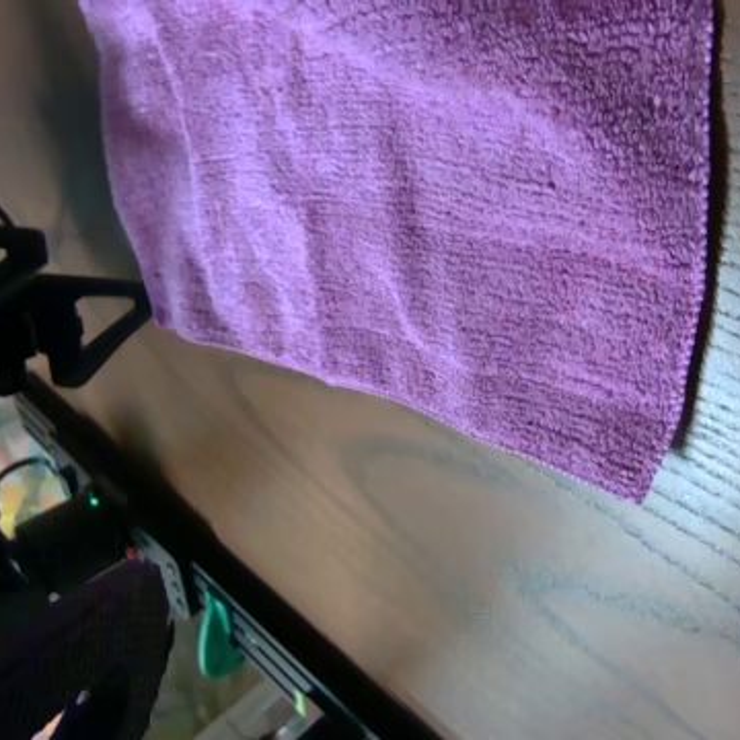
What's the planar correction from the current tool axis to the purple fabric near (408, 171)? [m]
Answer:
0.014 metres left; 0.040 metres up
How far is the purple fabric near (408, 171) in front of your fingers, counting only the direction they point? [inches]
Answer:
5.8 inches
